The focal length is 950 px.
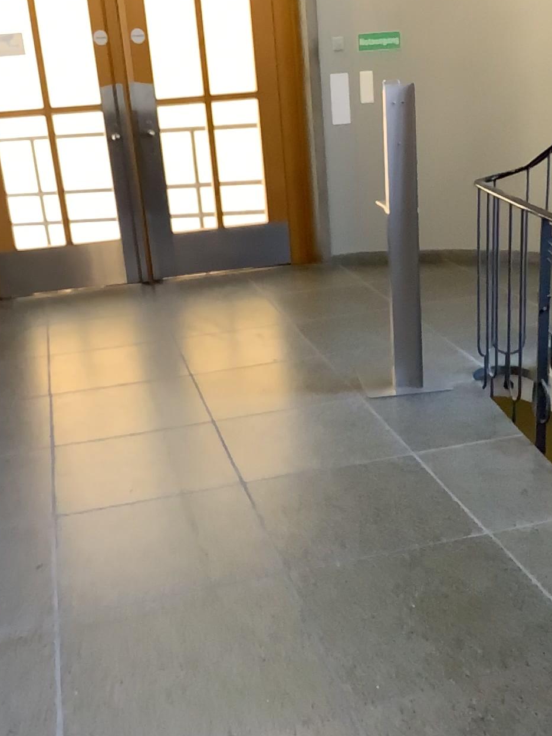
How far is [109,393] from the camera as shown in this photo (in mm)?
4611

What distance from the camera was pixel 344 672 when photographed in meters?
2.44

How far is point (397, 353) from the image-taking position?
14.1 ft

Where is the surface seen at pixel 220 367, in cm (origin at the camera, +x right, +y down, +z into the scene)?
(-28, -1, 485)

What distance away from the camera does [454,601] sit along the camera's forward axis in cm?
270

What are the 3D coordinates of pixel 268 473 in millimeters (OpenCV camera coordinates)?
(-28, 402, 3627)

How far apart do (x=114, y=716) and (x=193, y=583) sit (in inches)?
24.4

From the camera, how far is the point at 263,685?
2.42m

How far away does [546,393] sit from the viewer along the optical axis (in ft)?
11.6

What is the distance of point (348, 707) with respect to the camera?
2305 millimetres

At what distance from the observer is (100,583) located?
295 cm

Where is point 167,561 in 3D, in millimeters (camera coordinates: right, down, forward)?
(-350, 622, 3054)

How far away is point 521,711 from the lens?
87.9 inches
